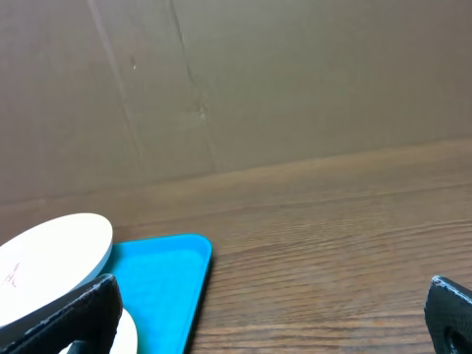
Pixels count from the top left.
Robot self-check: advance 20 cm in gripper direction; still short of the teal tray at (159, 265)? Yes
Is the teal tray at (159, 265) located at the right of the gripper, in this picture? No
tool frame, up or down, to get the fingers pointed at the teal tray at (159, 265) Down
